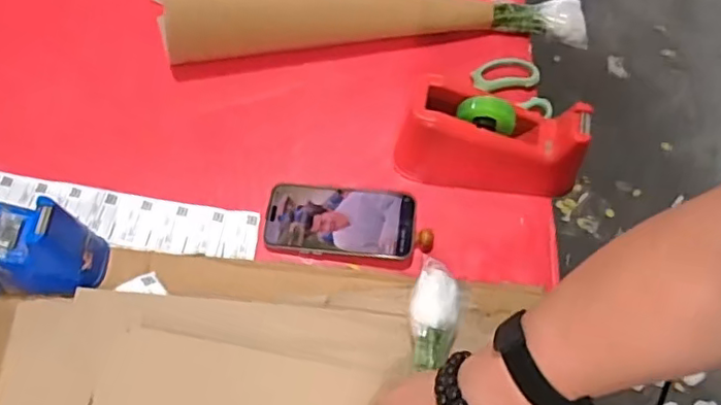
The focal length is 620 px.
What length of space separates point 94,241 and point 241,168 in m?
0.190

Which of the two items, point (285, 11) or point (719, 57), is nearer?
point (285, 11)

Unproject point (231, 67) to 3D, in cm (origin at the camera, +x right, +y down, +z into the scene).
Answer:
(-16.1, -16.9, 77.0)

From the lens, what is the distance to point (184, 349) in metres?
0.576

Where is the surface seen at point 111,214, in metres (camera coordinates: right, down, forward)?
(-0.280, 0.014, 0.684)

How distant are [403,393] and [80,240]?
13.56 inches

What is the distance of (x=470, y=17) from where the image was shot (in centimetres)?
79.8

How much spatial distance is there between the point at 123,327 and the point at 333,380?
0.209 m

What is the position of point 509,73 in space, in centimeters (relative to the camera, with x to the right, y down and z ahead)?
(18.7, -16.2, 78.7)

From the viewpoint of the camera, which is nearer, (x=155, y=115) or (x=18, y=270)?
(x=18, y=270)

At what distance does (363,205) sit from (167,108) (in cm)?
28.8

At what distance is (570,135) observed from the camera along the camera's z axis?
2.115ft

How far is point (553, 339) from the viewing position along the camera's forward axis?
1.290 feet

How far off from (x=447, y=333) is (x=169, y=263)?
0.295 meters

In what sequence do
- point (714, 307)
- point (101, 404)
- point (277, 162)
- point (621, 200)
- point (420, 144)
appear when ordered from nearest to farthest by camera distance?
point (714, 307) → point (101, 404) → point (420, 144) → point (277, 162) → point (621, 200)

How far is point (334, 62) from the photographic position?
2.534ft

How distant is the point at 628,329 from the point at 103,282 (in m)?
0.498

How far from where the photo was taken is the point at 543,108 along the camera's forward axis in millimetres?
761

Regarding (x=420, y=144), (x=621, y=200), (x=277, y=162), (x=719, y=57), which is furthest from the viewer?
(x=719, y=57)

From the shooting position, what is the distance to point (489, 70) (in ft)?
2.580

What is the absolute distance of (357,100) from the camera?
0.759m

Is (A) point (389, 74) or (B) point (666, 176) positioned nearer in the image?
(A) point (389, 74)

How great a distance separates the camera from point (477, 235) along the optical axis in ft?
2.250
